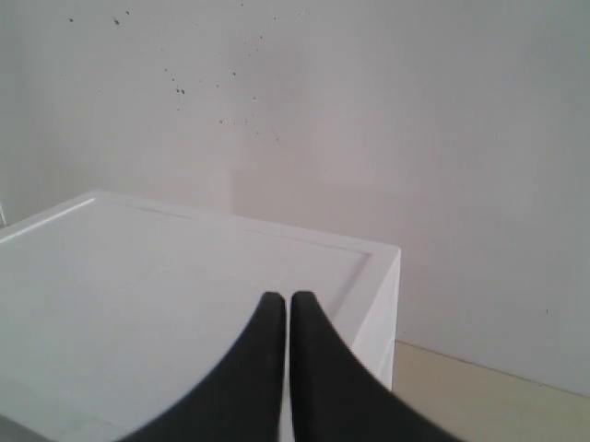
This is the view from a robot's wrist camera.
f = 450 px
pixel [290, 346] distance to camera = 4in
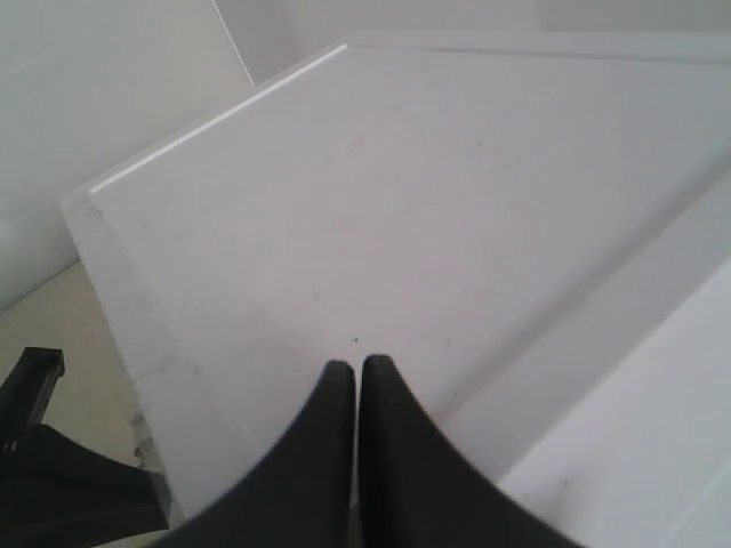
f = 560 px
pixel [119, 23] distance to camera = 29in
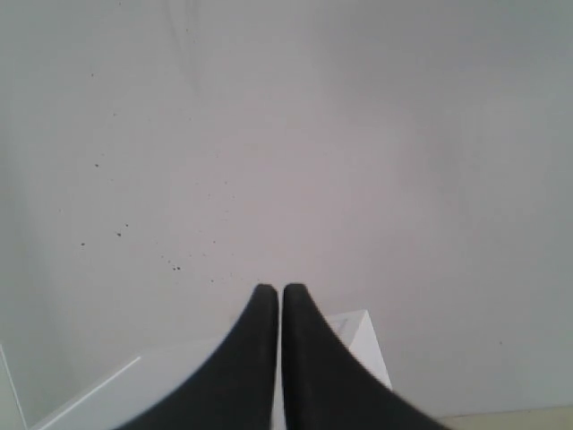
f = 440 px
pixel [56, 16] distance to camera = 32in
